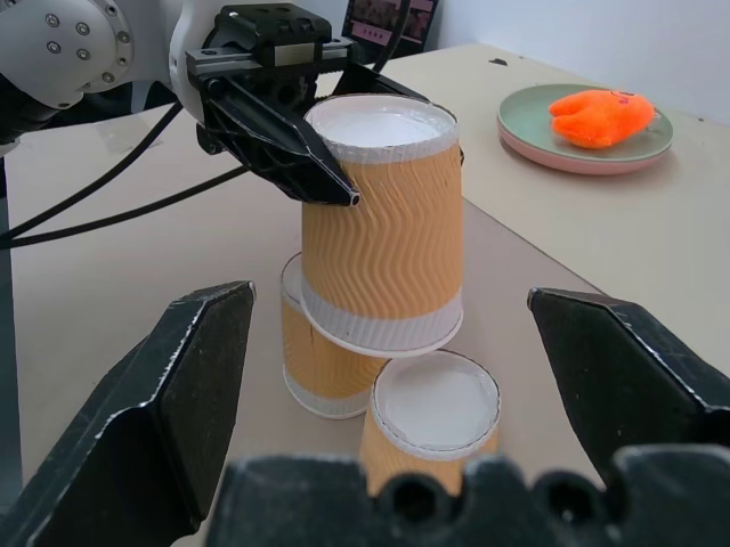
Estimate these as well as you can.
What is the depth value of pixel <479, 51> in centimetres? No need to be exact.

85

Could you figure out which of pixel <38, 88> and pixel <302, 133> is farther away?

pixel <38, 88>

Tell me the distance between the camera and pixel <629, 321>. I need it in centimetres. No need to be exact.

7

I'd like the distance from the camera to pixel <607, 123>. I need it in centimetres. No need to be exact.

48

